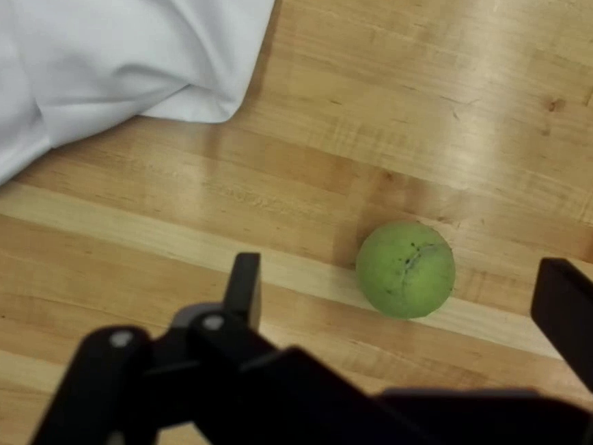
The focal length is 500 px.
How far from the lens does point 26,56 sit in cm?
30.5

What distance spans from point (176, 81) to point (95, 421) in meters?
0.272

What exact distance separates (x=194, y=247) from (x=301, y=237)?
0.258ft

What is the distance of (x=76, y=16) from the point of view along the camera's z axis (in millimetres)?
300

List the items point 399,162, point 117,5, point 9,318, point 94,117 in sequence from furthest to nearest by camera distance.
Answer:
point 9,318, point 399,162, point 94,117, point 117,5

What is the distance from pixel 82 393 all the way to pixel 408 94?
11.87 inches

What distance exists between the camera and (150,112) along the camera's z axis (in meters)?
0.333

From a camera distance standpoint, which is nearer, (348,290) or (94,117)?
(94,117)

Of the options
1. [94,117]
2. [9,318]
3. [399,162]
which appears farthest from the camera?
[9,318]

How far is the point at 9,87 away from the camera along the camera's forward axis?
32.1 centimetres

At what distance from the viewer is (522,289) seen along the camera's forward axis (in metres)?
0.374

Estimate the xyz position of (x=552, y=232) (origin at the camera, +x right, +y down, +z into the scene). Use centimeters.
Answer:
(18.8, 0.8, 36.3)

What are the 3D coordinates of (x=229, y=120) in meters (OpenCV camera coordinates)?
(-0.046, -0.070, 0.347)

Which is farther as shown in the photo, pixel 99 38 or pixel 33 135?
pixel 33 135

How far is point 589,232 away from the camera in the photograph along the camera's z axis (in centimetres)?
36.3

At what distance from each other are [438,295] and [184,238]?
0.597 feet

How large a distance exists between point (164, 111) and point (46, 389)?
23.8 cm

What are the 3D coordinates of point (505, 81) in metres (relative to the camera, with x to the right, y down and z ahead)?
(0.143, -0.097, 0.340)

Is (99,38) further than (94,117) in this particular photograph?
No

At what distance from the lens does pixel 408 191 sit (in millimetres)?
357

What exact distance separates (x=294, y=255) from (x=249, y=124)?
0.099 meters

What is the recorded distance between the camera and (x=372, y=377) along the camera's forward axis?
39.2cm

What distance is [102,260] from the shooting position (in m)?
0.370
